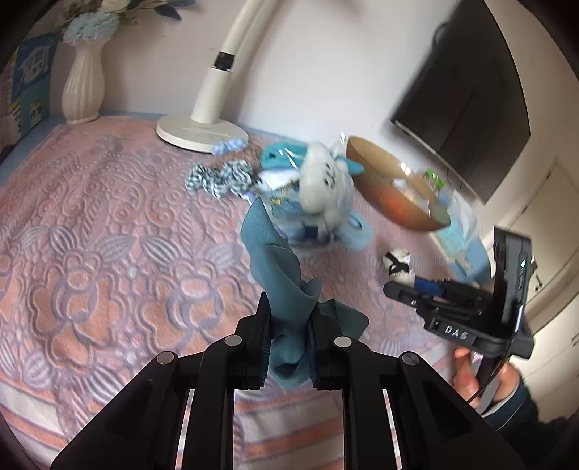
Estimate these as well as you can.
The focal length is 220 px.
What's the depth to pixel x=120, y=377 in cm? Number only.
8.8

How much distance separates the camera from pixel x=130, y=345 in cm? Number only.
10.5

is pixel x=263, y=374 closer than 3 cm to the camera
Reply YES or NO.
NO

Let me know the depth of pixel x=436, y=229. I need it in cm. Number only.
32.4

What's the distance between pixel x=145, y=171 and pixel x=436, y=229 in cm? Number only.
44.1

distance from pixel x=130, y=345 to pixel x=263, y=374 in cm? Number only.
10.2

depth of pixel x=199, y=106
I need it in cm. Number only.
30.4

